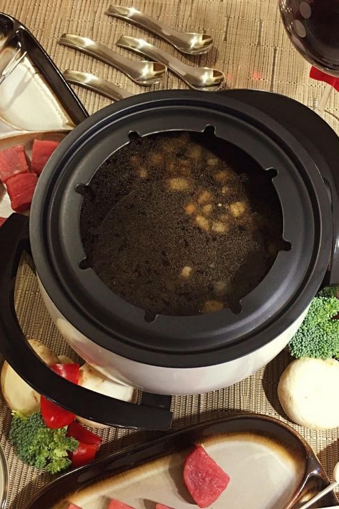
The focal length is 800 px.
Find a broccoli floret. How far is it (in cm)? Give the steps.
Location: (40, 443)
Opposite edges: (11, 422), (70, 463)
Span in pixels = sqrt((70 - 11)**2 + (463 - 422)**2) = 72 px
Physical span ~ 5.9 cm
Depth = focal length * physical span / span in pixels = 800 * 5.9 / 72 = 65.6 cm
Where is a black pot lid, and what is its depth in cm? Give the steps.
Location: (165, 328)
Opposite edges: (30, 233), (331, 231)
Span in pixels = sqrt((331 - 30)**2 + (233 - 231)**2) = 301 px
Physical span ~ 21.5 cm
Depth = focal length * physical span / span in pixels = 800 * 21.5 / 301 = 57.1 cm
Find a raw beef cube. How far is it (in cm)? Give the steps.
Location: (21, 191)
Opposite edges: (16, 211), (25, 173)
Span in pixels = sqrt((25 - 16)**2 + (211 - 173)**2) = 39 px
Physical span ~ 3.6 cm
Depth = focal length * physical span / span in pixels = 800 * 3.6 / 39 = 73.8 cm
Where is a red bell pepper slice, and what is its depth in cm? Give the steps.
Location: (52, 407)
Opposite edges: (52, 428), (68, 363)
Span in pixels = sqrt((68 - 52)**2 + (428 - 363)**2) = 67 px
Physical span ~ 5.5 cm
Depth = focal length * physical span / span in pixels = 800 * 5.5 / 67 = 65.7 cm
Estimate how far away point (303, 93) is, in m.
0.838
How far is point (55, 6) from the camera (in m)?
0.879
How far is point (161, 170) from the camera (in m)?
0.614
